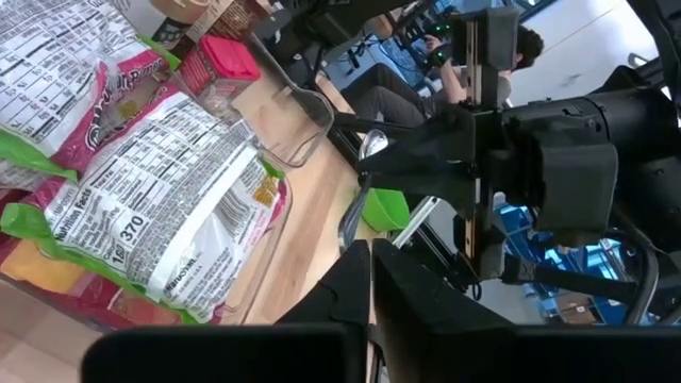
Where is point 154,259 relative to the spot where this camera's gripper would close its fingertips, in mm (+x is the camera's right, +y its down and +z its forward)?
(-102, 12, 58)

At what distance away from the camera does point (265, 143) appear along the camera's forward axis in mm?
481

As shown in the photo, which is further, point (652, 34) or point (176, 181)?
point (652, 34)

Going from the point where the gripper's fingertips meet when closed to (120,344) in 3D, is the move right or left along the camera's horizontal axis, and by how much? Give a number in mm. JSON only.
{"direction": "left", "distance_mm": 33}

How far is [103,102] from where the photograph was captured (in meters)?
0.18

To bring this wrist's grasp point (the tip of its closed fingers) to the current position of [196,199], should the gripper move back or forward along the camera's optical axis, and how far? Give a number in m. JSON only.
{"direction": "forward", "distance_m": 0.076}

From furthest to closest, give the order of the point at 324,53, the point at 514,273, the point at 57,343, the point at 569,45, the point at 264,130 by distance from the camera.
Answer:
the point at 569,45 > the point at 514,273 > the point at 324,53 > the point at 264,130 > the point at 57,343

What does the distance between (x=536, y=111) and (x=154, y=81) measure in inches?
10.00

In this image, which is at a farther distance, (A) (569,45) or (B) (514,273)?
(A) (569,45)

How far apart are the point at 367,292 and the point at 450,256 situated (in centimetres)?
77.7

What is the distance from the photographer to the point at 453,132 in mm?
219

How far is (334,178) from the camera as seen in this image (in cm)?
58.9

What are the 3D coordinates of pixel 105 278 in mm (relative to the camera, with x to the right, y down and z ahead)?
(-129, 45, 186)

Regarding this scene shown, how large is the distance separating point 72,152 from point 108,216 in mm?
33

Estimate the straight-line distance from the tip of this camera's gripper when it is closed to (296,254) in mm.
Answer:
329

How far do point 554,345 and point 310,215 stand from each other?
0.46 m

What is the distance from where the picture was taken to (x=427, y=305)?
6.4cm

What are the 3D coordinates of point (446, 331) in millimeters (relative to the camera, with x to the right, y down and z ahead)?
(16, 22, 54)

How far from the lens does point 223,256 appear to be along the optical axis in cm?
18.7

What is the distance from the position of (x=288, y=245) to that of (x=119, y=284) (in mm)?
260

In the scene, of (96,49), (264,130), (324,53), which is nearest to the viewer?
(96,49)

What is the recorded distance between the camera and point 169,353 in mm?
35

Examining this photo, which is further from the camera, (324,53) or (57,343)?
(324,53)

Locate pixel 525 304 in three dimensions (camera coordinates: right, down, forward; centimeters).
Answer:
(228.4, 137.2, 428.5)

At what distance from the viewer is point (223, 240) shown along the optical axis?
19.0 cm

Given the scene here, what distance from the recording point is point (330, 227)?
51.5 cm

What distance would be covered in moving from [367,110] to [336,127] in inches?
56.79
